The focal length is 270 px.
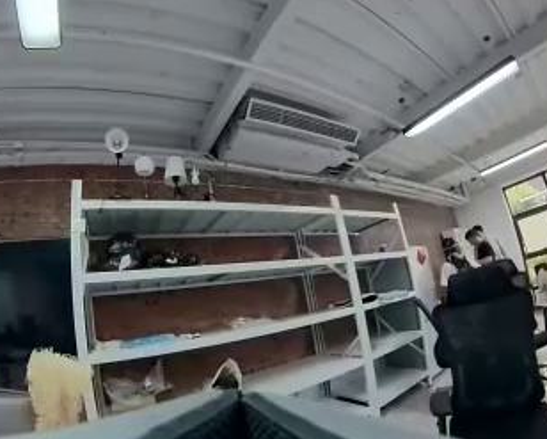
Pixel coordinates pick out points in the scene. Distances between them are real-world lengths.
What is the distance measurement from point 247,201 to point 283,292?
98.5 cm

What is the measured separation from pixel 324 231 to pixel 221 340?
6.587 feet

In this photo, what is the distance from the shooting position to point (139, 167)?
1.63 metres

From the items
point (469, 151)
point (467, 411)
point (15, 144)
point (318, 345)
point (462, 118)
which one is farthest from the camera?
point (469, 151)

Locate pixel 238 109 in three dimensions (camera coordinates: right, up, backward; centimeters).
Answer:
(-28.1, 95.0, -224.6)

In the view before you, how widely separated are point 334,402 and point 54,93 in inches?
140.32

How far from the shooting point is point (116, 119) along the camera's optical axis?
2.12 meters

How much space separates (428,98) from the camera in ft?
8.63

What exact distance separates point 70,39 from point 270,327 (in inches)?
92.09

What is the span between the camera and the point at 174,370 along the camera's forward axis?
1779mm

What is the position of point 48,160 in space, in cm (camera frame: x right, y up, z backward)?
(-179.8, 54.2, -174.7)

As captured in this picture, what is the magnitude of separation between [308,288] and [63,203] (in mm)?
2389

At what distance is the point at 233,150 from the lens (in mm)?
2465

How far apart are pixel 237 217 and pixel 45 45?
165.0cm

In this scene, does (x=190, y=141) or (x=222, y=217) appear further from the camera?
(x=190, y=141)

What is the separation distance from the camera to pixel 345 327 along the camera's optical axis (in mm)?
2837

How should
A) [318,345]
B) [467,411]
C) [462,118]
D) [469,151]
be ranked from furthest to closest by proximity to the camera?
1. [469,151]
2. [462,118]
3. [318,345]
4. [467,411]

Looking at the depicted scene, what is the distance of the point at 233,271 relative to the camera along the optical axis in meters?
1.66

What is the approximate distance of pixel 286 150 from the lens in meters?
2.65

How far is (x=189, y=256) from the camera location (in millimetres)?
1645

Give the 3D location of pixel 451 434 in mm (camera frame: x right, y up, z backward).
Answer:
(831, -905, -862)

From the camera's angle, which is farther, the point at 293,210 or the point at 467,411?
the point at 293,210

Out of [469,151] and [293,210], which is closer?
[293,210]
